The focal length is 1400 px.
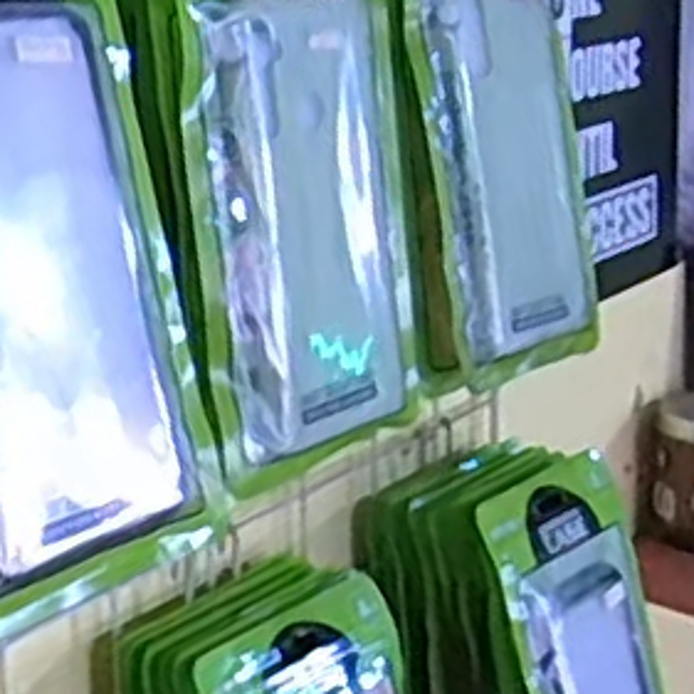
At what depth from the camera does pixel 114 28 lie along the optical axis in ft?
1.439

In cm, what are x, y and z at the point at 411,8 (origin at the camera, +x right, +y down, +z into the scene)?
(2.6, -13.8, 56.2)

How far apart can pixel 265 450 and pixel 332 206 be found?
9.4 cm

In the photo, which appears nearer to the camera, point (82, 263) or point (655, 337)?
point (82, 263)

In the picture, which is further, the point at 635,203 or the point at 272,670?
the point at 635,203

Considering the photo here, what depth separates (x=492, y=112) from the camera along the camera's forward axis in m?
0.593

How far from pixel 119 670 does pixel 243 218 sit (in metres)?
0.198

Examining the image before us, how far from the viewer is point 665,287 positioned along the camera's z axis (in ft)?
3.211

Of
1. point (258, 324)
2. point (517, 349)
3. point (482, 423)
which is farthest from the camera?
point (482, 423)

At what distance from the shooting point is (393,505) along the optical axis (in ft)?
2.269

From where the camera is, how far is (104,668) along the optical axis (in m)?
0.579

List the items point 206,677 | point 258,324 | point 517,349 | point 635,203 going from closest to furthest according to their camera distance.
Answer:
1. point 258,324
2. point 206,677
3. point 517,349
4. point 635,203

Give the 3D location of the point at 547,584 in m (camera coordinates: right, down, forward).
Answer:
(0.095, 0.112, 0.675)

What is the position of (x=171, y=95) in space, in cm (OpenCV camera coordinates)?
(-6.0, -8.6, 47.1)

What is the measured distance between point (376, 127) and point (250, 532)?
22.2 cm

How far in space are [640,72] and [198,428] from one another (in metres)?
0.515

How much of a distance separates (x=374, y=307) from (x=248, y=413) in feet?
0.244

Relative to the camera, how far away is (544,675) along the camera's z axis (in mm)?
668

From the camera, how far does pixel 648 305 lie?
995 mm

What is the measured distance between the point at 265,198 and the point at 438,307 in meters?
0.117

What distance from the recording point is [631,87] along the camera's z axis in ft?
2.853

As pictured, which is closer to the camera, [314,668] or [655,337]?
[314,668]

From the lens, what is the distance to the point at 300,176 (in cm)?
50.6
